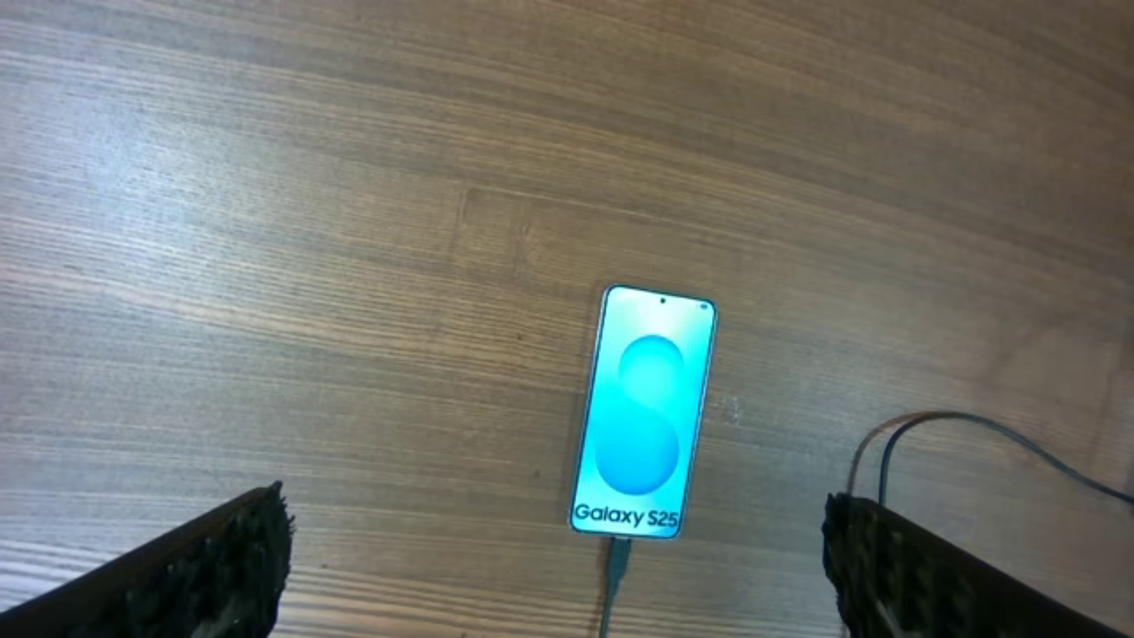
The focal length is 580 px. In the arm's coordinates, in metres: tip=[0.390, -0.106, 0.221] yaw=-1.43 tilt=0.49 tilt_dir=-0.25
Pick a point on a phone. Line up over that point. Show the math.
Phone: pixel (647, 412)
Spot straight below the gripper: (483, 374)
Error right in the image ≈ 0.096 m
Error up in the image ≈ -0.023 m
Image right, in the arm's axes = (cos(yaw), sin(yaw)) = (cos(-1.43), sin(-1.43)) = (0.140, -0.990)
Image up, in the arm's axes = (-sin(yaw), cos(yaw)) = (0.990, 0.140)
Move = error right · image right + error up · image up = 0.096 · (0.140, -0.990) + (-0.023) · (0.990, 0.140) = (-0.009, -0.098) m
Target = tip + move = (0.390, -0.106) + (-0.009, -0.098) = (0.381, -0.204) m
Distance to move = √((-0.009)² + (-0.098)²) = 0.098 m
Lined up before moving (within 0.02 m)? 0.098 ≥ 0.02, so no
